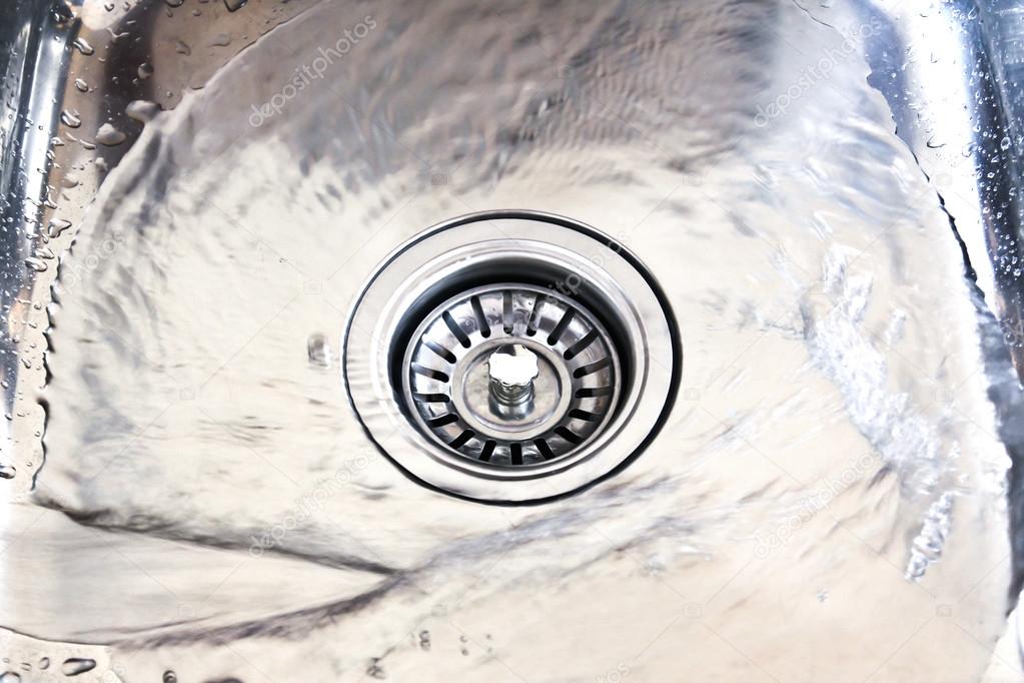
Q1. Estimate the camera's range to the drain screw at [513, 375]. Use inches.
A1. 19.5 in

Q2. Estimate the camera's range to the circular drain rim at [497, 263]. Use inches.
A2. 20.3 in

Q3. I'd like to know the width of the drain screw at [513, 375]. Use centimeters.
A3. 1.6 cm

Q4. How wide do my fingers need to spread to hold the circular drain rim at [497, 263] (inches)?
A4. 4.4 in

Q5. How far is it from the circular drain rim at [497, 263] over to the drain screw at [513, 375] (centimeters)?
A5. 4.4 cm

